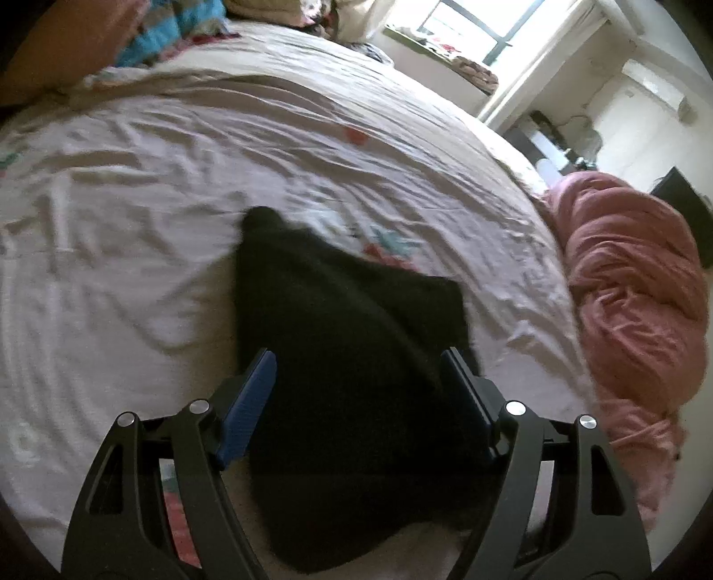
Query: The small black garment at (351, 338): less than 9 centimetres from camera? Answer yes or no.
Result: No
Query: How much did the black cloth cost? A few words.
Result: Can't tell from the photo.
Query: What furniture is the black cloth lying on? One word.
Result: Bed
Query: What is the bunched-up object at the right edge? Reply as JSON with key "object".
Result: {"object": "pink quilt"}
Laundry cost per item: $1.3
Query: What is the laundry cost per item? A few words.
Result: $1.3 per item
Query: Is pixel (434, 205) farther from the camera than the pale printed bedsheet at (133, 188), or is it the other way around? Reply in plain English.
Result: Between pixel (434, 205) and the pale printed bedsheet at (133, 188), the greater distance from the camera belongs to pixel (434, 205).
